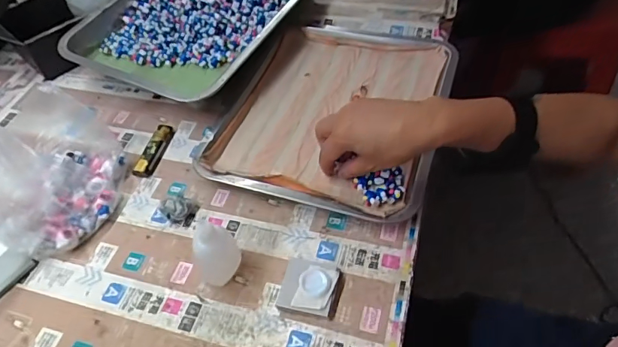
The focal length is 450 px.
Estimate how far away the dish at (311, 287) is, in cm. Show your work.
Edges: (281, 283), (334, 297)
True size ~ 5.1 cm
Size in the image = sqrt((334 - 281)**2 + (297 - 283)**2) = 55 px
Distance = focal length * true size / size in the image = 450 * 5.1 / 55 = 41.7 cm
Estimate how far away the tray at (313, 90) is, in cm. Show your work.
Edges: (224, 114), (430, 168)
True size ~ 27.2 cm
Size in the image = sqrt((430 - 224)**2 + (168 - 114)**2) = 213 px
Distance = focal length * true size / size in the image = 450 * 27.2 / 213 = 57.5 cm
